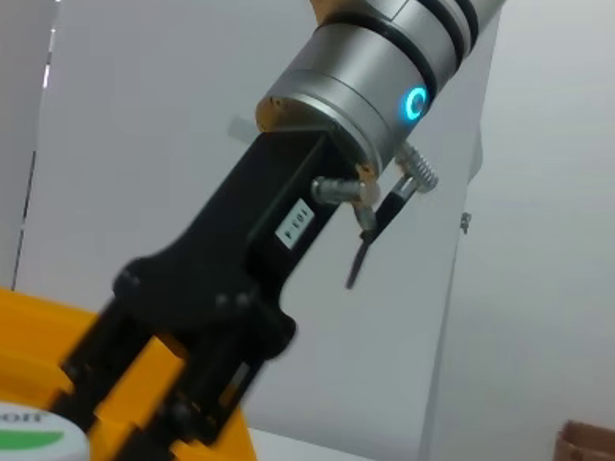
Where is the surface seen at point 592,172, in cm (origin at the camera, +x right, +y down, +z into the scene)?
(73.5, -15.1, 257.5)

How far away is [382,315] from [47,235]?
1.084 ft

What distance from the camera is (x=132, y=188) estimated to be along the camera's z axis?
902 mm

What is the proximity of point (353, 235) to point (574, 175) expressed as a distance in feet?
6.006

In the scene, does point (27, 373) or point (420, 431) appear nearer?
point (27, 373)

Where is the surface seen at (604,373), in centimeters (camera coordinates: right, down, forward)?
(77.4, 37.6, 259.9)

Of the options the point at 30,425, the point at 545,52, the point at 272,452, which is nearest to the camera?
the point at 30,425

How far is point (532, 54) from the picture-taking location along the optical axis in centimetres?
258.3

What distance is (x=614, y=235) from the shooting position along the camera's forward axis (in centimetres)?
257.7

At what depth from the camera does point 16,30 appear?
33.20 inches

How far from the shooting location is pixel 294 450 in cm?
82.7

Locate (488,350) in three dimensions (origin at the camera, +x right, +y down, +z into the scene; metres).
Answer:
(0.484, 0.323, 2.636)

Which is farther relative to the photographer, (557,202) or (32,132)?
(557,202)

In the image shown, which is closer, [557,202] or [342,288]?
[342,288]

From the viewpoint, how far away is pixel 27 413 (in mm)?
157

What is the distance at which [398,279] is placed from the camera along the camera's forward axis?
874mm

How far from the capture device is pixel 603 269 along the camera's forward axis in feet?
8.481

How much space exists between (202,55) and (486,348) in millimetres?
1902

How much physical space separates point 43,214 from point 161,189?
4.79 inches

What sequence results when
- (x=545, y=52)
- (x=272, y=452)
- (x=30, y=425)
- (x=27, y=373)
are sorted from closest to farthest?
(x=30, y=425) → (x=27, y=373) → (x=272, y=452) → (x=545, y=52)

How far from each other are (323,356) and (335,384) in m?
0.028

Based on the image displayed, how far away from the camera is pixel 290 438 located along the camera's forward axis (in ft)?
2.916

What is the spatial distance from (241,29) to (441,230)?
0.259 meters
